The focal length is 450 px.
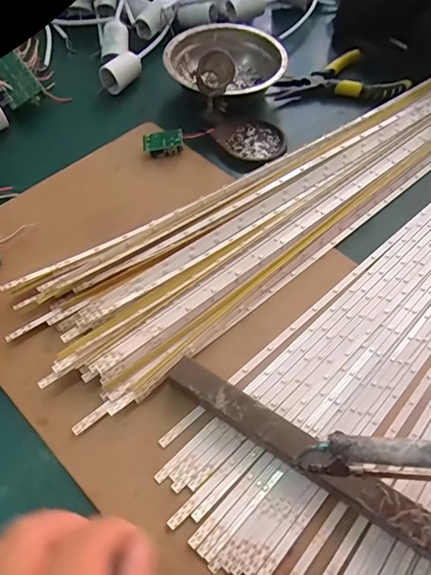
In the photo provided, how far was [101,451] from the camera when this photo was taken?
0.285 meters

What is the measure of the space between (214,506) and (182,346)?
10.5 cm

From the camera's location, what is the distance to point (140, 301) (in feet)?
1.090

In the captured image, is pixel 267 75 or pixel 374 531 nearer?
pixel 374 531

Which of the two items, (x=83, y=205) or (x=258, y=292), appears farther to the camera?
(x=83, y=205)

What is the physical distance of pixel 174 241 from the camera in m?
0.371

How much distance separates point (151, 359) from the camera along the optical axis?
1.049 feet

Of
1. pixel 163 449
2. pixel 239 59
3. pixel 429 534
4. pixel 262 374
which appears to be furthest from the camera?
pixel 239 59

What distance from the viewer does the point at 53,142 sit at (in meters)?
0.465

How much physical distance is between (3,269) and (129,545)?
24.3 cm

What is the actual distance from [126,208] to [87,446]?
0.209 meters

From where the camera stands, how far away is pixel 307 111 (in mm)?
498

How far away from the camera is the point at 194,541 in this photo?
0.258 meters

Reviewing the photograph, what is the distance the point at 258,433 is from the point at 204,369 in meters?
0.055

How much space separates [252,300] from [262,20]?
45.2 cm

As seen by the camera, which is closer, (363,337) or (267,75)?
(363,337)

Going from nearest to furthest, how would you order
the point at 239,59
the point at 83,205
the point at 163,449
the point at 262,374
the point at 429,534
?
the point at 429,534
the point at 163,449
the point at 262,374
the point at 83,205
the point at 239,59

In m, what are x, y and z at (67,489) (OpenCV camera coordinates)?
(-0.090, 0.123, 0.274)

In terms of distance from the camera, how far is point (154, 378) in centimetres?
30.5

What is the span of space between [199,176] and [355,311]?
0.630 ft

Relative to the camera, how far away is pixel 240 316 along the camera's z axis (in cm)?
33.8

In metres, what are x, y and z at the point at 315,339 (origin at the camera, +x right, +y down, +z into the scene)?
(0.074, 0.039, 0.334)

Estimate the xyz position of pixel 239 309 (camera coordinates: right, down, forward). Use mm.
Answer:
(18, 16, 339)
